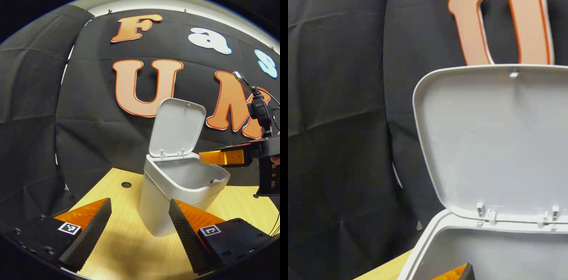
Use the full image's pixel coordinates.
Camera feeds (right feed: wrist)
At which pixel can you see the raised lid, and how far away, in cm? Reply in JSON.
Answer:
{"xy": [518, 140], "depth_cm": 19.7}

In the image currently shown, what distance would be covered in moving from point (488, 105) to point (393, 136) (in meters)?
0.647

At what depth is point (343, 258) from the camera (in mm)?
736

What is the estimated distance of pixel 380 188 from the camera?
80.1 centimetres

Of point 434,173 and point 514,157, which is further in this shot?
point 434,173

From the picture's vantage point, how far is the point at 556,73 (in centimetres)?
14.8

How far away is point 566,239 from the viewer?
0.214 metres

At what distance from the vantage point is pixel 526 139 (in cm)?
19.2

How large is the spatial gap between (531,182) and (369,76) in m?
0.663

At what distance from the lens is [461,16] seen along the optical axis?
0.449 meters

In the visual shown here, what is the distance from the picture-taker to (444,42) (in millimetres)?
521

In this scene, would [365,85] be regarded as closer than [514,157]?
No

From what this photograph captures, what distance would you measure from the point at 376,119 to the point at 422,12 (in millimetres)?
393

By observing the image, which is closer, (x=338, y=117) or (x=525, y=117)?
(x=525, y=117)

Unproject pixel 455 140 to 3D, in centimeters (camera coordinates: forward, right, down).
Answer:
(22.3, 2.7, 0.0)

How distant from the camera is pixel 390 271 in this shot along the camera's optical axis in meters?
0.518

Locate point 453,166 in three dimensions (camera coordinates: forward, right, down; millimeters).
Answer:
(242, 27, 31)

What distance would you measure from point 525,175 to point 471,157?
59mm
